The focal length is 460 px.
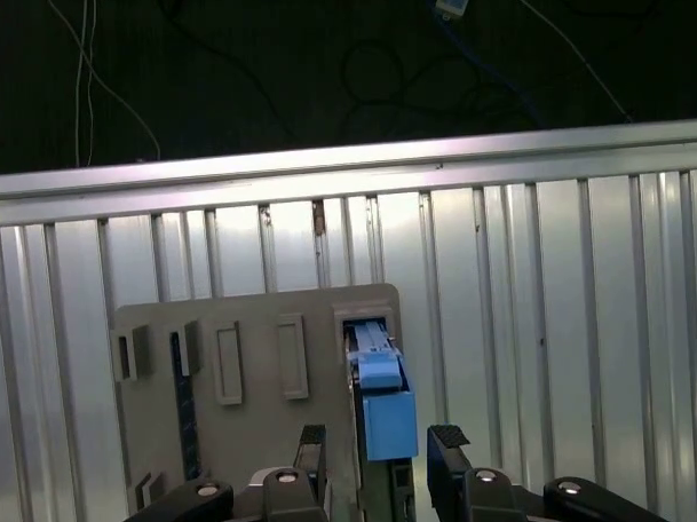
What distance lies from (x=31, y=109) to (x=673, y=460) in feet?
4.73

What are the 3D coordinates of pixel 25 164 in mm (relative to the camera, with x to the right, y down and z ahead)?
(-826, -247, 1157)

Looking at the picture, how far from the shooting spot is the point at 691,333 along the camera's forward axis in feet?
1.13

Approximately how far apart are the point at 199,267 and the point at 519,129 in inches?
41.75

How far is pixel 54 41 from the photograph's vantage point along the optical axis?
1.16 metres

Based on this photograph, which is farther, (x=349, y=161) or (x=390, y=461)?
(x=349, y=161)

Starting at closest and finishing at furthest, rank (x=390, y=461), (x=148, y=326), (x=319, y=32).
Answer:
(x=390, y=461)
(x=148, y=326)
(x=319, y=32)

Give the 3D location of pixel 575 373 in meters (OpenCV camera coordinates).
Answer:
(0.173, 0.086, 0.341)

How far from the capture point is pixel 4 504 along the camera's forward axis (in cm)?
33.5

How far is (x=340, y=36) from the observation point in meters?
1.16

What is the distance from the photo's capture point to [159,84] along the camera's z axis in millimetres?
1159

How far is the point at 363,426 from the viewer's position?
181 millimetres

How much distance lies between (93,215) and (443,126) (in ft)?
3.25

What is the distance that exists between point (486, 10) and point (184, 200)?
1.12 m

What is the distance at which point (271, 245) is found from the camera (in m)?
0.34

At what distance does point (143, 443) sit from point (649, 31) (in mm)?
1458

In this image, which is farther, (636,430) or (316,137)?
(316,137)

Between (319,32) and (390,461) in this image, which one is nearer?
(390,461)

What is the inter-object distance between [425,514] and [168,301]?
251 mm

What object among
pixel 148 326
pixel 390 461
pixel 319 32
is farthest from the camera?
pixel 319 32

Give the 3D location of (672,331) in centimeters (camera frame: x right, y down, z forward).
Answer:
(24.7, 5.4, 34.1)

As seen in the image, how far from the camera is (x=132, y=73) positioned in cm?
115.8

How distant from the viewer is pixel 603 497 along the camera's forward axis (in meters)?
0.10
